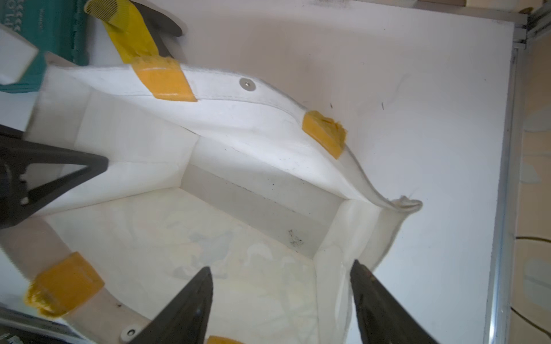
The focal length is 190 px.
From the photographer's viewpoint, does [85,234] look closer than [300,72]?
Yes

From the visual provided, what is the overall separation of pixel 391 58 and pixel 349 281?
40.9cm

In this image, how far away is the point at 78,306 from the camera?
15.4 cm

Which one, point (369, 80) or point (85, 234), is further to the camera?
point (369, 80)

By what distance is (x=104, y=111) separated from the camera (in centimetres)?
19.3

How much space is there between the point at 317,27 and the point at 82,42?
0.489 meters

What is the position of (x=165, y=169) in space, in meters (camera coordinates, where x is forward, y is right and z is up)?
(0.320, -0.186, 0.001)

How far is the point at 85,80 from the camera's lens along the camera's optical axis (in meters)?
0.165

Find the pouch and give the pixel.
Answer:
(244,131)

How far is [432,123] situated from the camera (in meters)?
0.373

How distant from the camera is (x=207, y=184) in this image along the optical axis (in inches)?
14.83

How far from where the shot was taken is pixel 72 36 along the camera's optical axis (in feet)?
1.266

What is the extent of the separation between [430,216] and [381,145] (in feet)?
0.497

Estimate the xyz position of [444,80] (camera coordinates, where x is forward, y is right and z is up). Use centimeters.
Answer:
(38.0, 33.0, 16.6)

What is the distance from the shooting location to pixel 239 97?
0.523ft

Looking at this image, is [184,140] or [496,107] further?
[496,107]

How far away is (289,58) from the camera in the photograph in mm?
394

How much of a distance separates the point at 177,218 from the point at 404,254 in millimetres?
399
